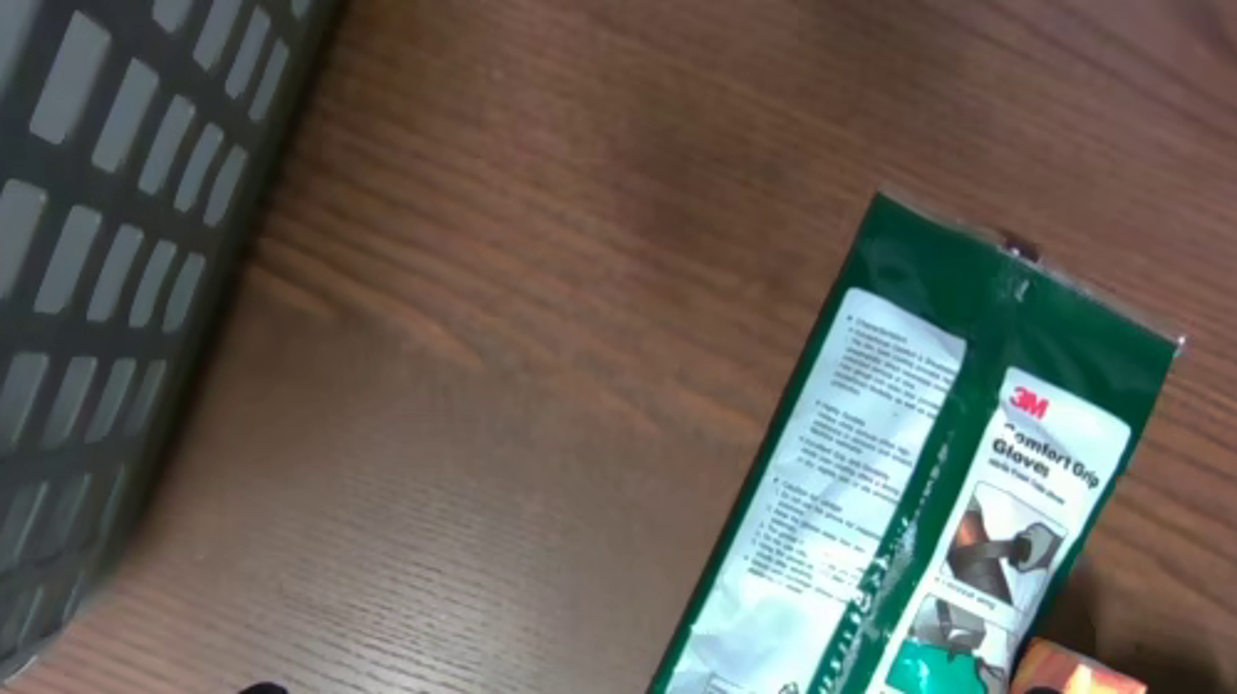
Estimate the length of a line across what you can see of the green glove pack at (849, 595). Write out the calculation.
Real size ≈ 12.2 cm
Edge pixels: (721, 537), (1010, 668)
Size in pixels = √((1010 - 721)² + (668 - 537)²) = 317 px
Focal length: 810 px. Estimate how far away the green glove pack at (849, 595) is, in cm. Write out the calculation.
Distance from the camera = focal length · real size / size in pixels = 810 · 12.2 / 317 = 31.2 cm
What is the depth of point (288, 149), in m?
0.304
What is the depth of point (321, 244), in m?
0.306
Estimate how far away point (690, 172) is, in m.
0.313
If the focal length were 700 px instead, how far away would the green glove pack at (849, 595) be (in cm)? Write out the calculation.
Distance from the camera = focal length · real size / size in pixels = 700 · 12.2 / 317 = 26.9 cm
